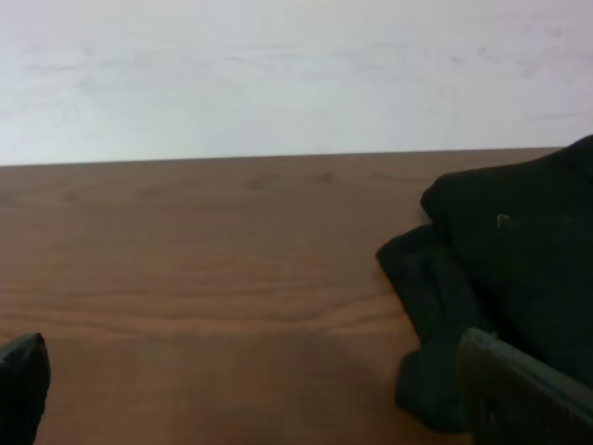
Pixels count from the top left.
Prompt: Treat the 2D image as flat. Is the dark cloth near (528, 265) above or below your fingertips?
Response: above

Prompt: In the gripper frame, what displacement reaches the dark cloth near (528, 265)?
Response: right 19.4 cm, down 8.1 cm, forward 17.5 cm

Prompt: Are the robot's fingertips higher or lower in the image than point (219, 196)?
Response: lower

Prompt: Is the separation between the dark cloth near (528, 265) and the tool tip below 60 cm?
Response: yes

